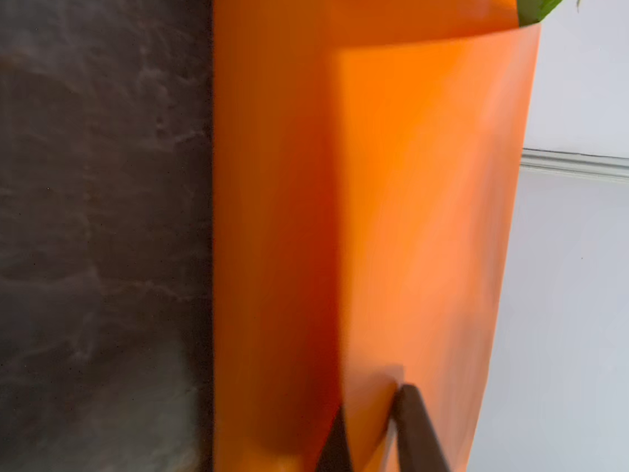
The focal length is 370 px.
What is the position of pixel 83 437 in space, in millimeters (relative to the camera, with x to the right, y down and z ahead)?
(-45, 37, 88)

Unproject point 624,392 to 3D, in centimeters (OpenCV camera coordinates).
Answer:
(56.8, 26.9, 63.5)

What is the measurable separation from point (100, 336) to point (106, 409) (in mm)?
16

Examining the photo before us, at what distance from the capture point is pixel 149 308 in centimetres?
9.4

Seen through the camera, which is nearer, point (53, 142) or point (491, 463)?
point (53, 142)

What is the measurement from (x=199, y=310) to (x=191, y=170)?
0.115 ft

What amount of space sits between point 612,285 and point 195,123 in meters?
0.84

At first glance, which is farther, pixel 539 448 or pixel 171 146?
pixel 539 448

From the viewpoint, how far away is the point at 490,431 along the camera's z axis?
736 mm

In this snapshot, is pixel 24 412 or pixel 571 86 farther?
pixel 571 86

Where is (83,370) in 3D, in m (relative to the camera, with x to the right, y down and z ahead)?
(-0.044, 0.024, 0.085)

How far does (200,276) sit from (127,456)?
1.54 inches

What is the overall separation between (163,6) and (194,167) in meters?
0.03

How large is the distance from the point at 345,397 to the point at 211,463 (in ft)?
0.20

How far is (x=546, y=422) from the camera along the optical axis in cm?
69.1

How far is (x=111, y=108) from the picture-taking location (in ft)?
0.25

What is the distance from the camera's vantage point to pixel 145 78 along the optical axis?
80mm

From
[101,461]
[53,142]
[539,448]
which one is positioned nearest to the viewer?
[53,142]

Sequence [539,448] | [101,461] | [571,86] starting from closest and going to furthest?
[101,461]
[571,86]
[539,448]

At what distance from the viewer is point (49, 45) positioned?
0.07m

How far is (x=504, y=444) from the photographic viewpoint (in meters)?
0.72

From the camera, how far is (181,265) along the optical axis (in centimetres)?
9.8

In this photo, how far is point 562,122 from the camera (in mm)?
613
